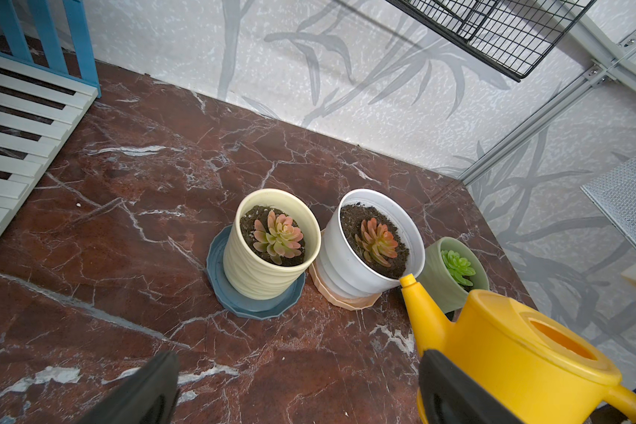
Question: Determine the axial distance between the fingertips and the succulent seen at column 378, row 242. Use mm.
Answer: 220

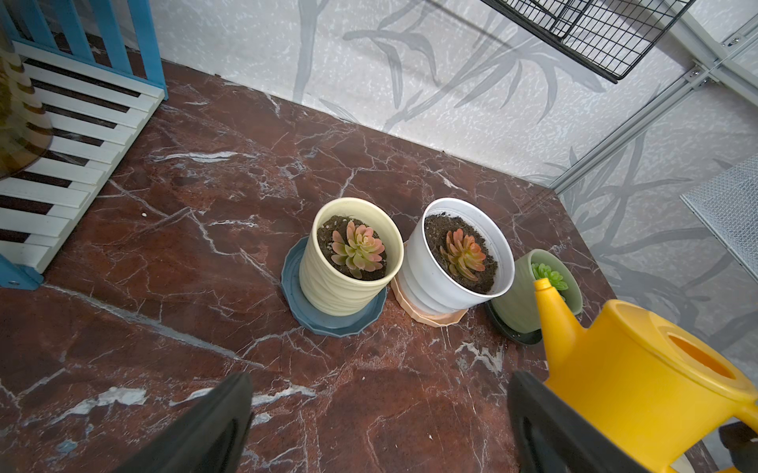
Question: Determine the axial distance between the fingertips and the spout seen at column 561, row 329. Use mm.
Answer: 137

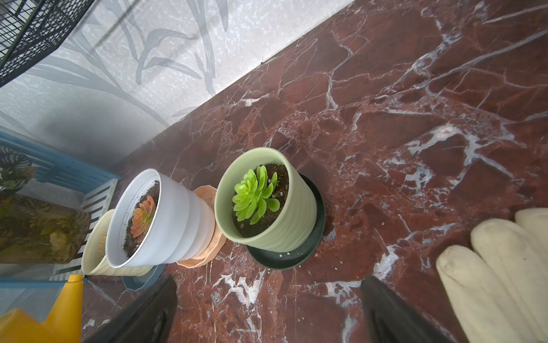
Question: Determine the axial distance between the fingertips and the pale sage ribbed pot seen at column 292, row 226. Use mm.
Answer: 92

